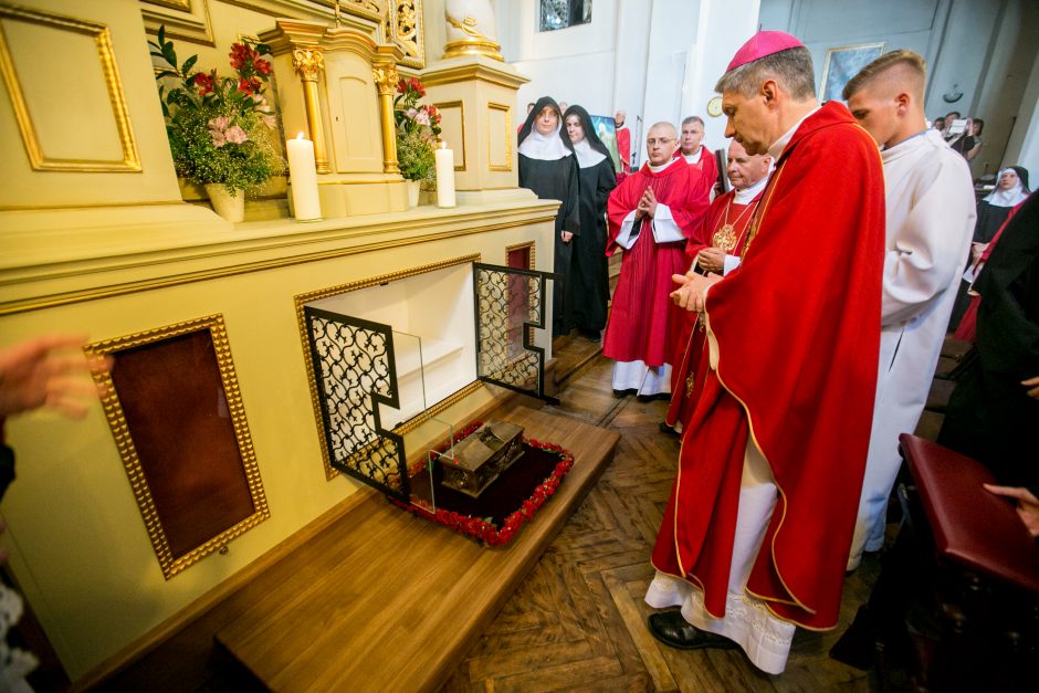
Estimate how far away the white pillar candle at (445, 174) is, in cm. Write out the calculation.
Edge pixels: (443, 141), (447, 207)
Real span ≈ 36.7 cm
Span in pixels = √((447 - 443)² + (207 - 141)²) = 66 px
Focal length ≈ 460 px
Distance from the camera = focal length × real span / span in pixels = 460 × 36.7 / 66 = 255.8 cm
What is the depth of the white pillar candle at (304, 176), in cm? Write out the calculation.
Edge pixels: (299, 133), (308, 220)
Real span ≈ 34.5 cm
Span in pixels = √((308 - 299)² + (220 - 133)²) = 87 px
Distance from the camera = focal length × real span / span in pixels = 460 × 34.5 / 87 = 182.4 cm
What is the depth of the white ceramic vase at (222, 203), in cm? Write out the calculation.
Edge pixels: (206, 193), (245, 193)
Real span ≈ 14.5 cm
Span in pixels = 245 - 206 = 39 px
Distance from the camera = focal length × real span / span in pixels = 460 × 14.5 / 39 = 171.0 cm
